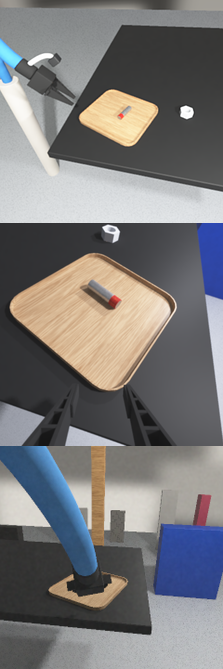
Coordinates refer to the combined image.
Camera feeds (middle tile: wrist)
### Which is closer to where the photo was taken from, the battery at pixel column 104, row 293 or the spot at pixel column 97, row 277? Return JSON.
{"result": "battery at pixel column 104, row 293"}

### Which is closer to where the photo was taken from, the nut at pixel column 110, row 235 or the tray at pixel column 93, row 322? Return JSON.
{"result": "tray"}

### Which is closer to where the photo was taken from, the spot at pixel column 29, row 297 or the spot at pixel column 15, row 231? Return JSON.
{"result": "spot at pixel column 29, row 297"}

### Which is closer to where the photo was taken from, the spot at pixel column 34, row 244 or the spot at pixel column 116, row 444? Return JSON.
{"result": "spot at pixel column 34, row 244"}

